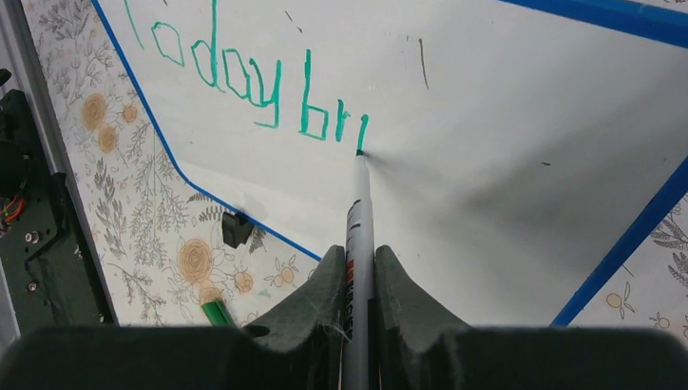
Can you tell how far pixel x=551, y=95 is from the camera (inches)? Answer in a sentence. Pixel x=551, y=95 appears at a camera distance of 4.8 in.
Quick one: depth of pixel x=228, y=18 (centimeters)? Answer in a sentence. From where the picture was taken, pixel x=228, y=18 is about 18.9 cm away.
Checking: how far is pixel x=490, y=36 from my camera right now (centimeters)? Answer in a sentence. The range from the camera to pixel x=490, y=36 is 12.1 cm.
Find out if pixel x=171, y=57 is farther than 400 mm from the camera No.
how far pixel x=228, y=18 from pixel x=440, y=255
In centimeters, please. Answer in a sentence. Pixel x=228, y=18 and pixel x=440, y=255 sit about 15.2 cm from each other.
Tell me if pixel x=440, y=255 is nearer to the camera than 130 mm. No.
